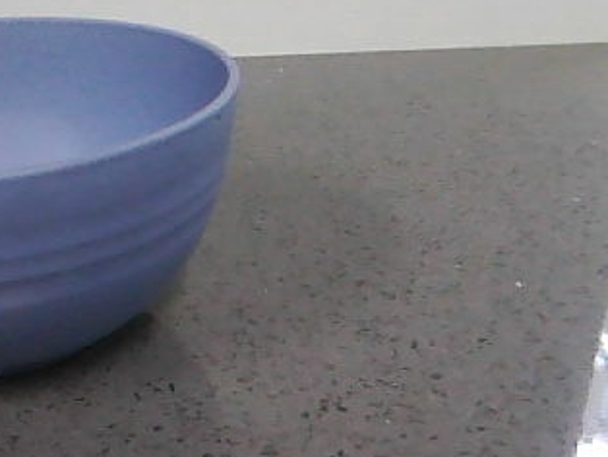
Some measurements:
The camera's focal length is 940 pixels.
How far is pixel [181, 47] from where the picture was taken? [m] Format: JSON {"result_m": 0.28}
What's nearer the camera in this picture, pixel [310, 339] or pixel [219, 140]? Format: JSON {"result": "pixel [219, 140]"}
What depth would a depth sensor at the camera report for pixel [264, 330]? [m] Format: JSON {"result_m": 0.28}
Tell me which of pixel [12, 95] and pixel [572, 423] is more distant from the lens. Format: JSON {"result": "pixel [12, 95]"}
